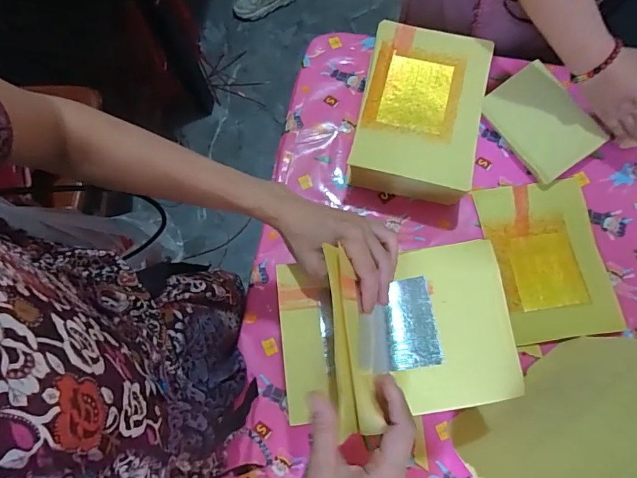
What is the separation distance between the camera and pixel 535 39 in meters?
0.68

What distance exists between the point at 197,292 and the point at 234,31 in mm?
1429

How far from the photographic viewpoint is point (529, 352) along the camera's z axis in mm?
591

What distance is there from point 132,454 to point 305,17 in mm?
1660

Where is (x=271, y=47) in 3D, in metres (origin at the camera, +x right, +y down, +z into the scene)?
(-0.176, -0.722, 1.603)

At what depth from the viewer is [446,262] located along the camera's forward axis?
0.45 metres

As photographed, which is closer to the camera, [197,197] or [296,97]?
[197,197]

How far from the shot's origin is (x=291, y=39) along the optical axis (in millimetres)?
1601

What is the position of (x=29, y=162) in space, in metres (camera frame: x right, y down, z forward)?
(-0.244, -0.065, 0.360)

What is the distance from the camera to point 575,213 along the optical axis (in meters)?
0.64

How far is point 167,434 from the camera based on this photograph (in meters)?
0.30

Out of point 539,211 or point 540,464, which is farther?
point 539,211

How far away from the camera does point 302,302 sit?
1.482ft

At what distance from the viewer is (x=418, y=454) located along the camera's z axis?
0.56 metres

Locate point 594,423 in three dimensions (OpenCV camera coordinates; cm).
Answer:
(25.7, 17.1, 39.6)

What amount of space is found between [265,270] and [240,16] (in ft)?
4.42

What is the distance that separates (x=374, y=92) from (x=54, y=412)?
1.782 ft

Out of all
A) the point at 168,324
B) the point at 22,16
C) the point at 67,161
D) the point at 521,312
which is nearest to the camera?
the point at 67,161

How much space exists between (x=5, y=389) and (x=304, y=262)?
0.896ft

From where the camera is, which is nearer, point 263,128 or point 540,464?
point 540,464

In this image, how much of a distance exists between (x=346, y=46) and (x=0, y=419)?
0.69m

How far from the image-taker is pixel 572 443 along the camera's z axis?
393 mm

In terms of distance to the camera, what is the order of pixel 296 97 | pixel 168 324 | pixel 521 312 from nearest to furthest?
1. pixel 168 324
2. pixel 521 312
3. pixel 296 97
